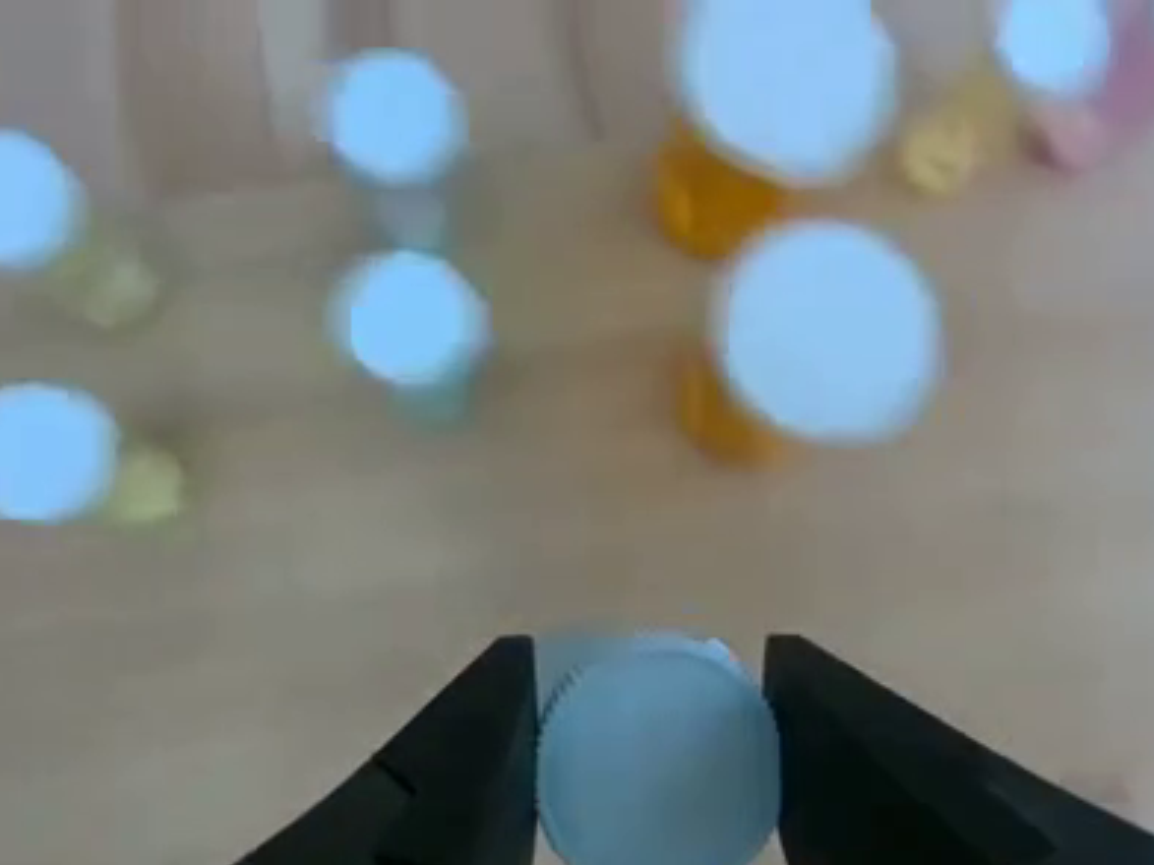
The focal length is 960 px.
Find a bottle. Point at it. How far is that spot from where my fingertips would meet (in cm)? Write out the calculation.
Where the fingertips would meet: pixel (670, 687), depth ≈ 10.9 cm
Bottle: pixel (7, 211), depth ≈ 18.3 cm
Forward = object depth − fingertip depth = 18.3 − 10.9 = 7.4 cm
Right of the fingertips ≈ -12.0 cm
Down from the fingertips ≈ -7.9 cm
Straight-line distance = √(forward² + right² + down²) = √(7.4² + (-12.0)² + (-7.9)²) = 16.2 cm
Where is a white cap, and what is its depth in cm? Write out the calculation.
Pixel: (827, 320)
Opposite edges: (715, 333), (940, 333)
Size in pixels = 940 − 715 = 225 px
True size ≈ 4.6 cm
Depth = focal length × true size ÷ size in pixels = 960 × 4.6 ÷ 225 = 19.6 cm
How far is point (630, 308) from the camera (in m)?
0.256
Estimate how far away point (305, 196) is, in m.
0.250
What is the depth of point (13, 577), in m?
0.236
